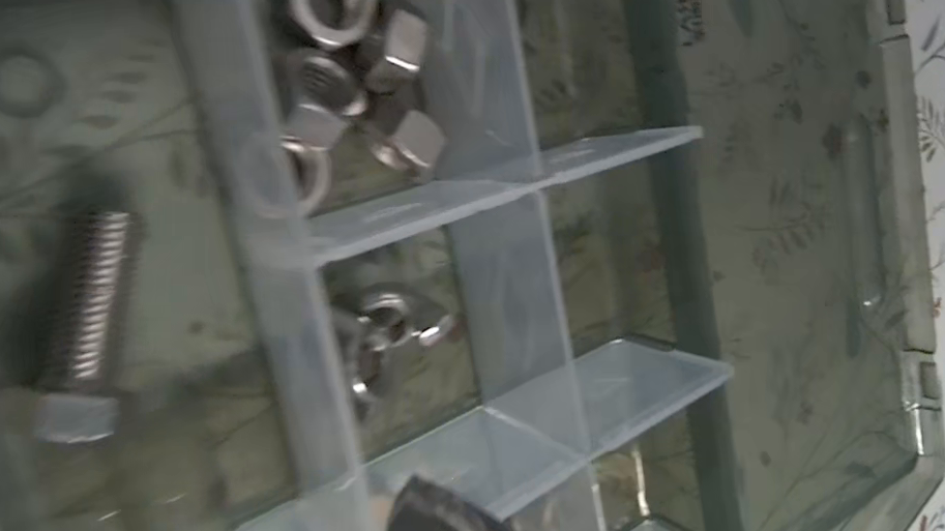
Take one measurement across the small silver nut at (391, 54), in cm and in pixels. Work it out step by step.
True size ≈ 2.4 cm
Edges: (364, 87), (422, 18)
Size in pixels = √((422 − 364)² + (87 − 18)²) = 90 px
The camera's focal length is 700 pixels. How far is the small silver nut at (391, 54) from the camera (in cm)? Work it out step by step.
Depth = focal length × true size ÷ size in pixels = 700 × 2.4 ÷ 90 = 18.7 cm
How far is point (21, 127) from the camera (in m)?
0.165
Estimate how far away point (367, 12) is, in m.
0.197
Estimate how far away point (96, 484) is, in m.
0.177
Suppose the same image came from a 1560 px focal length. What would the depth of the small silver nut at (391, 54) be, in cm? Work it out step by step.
Depth = focal length × true size ÷ size in pixels = 1560 × 2.4 ÷ 90 = 41.6 cm
